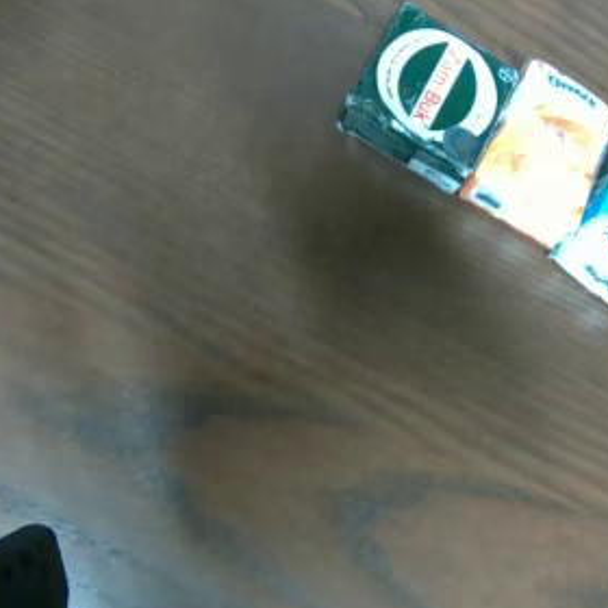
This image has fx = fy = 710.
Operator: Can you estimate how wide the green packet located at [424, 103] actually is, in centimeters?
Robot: 6 cm
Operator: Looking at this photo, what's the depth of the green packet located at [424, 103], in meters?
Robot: 0.30 m
